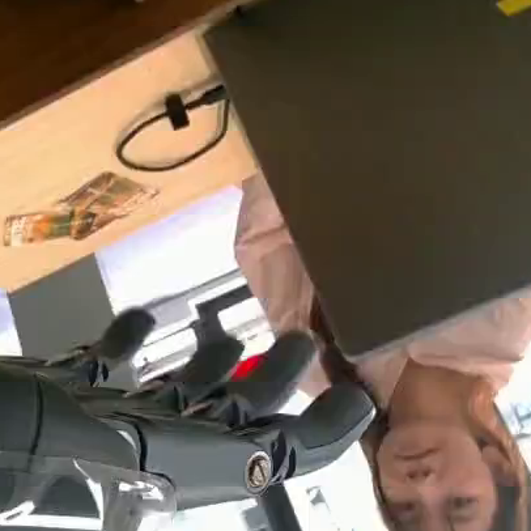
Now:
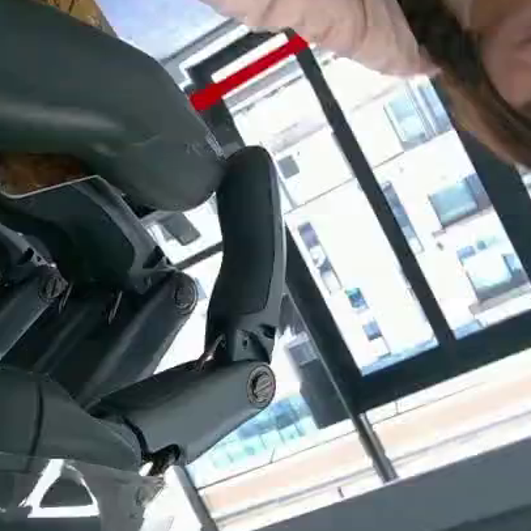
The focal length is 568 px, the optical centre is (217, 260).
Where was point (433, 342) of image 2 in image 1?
out of view
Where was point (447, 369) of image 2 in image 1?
out of view
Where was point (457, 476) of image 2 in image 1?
out of view
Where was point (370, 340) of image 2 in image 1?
out of view
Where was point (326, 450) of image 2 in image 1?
out of view
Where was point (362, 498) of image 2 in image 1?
out of view
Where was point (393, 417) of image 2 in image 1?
out of view
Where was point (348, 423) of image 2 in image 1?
out of view
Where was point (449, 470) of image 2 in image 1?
out of view
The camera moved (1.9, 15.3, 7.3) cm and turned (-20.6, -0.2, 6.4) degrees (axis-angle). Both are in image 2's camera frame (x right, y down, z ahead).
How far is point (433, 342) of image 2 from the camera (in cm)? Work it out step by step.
Same point in image 1: out of view, so can't triangulate
Depth by eye ≈ 318.1 cm
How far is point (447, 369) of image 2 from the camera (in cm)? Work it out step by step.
Same point in image 1: out of view, so can't triangulate
Depth by eye ≈ 314.2 cm
